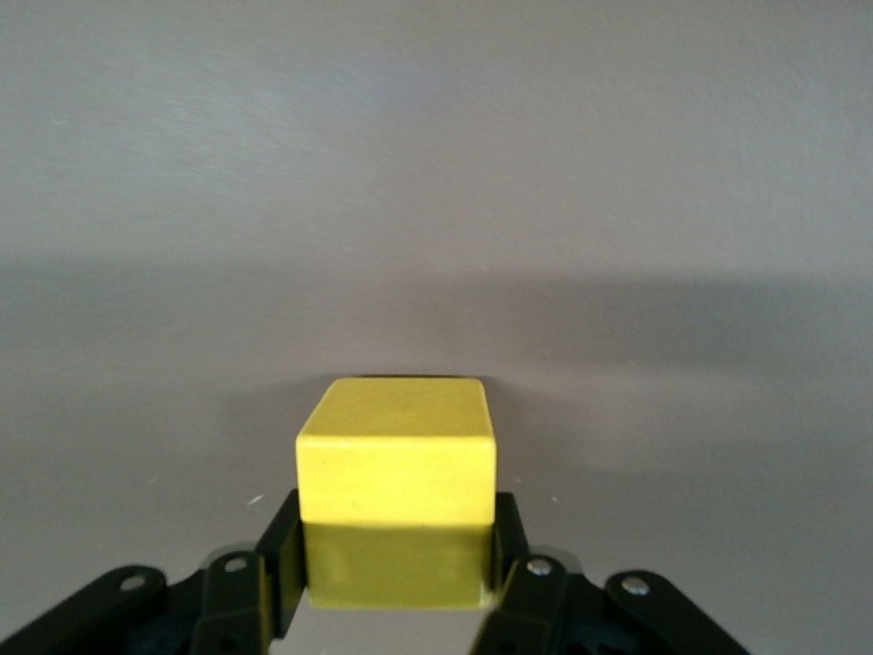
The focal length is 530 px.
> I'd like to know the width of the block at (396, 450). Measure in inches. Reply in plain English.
Looks like 2.0 inches.
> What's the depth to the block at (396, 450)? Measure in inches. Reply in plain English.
It's 5.2 inches away.
